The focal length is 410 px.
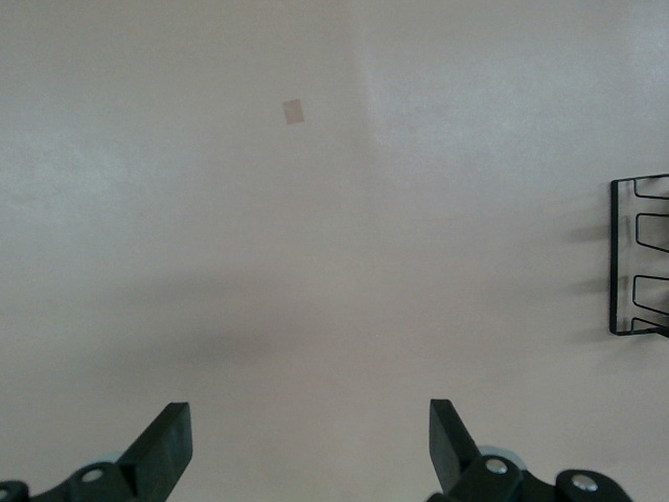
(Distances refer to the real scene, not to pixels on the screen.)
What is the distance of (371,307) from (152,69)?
43.8cm

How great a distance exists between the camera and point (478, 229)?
0.568 metres

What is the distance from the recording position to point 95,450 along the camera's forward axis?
0.614 meters

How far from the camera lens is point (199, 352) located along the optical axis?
59.2 cm

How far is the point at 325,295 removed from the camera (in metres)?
0.581

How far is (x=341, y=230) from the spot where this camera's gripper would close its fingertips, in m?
0.414

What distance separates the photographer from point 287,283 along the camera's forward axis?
57.8cm

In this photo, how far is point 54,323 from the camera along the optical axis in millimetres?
583

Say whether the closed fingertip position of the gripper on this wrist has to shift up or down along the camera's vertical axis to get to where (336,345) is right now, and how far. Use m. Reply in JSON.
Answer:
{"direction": "down", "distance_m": 0.069}

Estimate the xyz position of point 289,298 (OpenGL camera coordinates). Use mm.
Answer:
(-70, -62, -581)

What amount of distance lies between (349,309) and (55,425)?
479mm

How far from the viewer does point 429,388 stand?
1.982 ft

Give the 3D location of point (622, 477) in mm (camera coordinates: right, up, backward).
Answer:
(445, -347, -629)

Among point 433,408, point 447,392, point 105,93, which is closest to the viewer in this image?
point 433,408

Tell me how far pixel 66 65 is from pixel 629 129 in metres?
0.761

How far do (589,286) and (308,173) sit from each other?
0.434m

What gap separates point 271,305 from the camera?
0.582 meters

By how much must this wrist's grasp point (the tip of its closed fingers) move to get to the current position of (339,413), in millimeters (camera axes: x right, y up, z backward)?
(12, -176, -445)

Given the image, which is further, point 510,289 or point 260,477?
point 260,477

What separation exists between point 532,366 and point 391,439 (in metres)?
0.239

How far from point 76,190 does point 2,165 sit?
10.2 centimetres

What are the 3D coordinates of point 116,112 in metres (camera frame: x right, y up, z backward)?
(-0.296, 0.192, -0.538)

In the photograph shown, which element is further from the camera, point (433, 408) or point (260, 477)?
point (260, 477)

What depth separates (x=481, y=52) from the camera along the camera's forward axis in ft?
1.745

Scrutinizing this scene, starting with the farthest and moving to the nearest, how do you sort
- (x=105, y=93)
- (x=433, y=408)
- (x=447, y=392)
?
(x=447, y=392) > (x=105, y=93) > (x=433, y=408)

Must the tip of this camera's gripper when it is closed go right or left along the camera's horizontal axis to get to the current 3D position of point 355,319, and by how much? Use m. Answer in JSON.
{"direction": "right", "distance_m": 0.037}

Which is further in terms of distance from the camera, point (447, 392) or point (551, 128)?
point (447, 392)
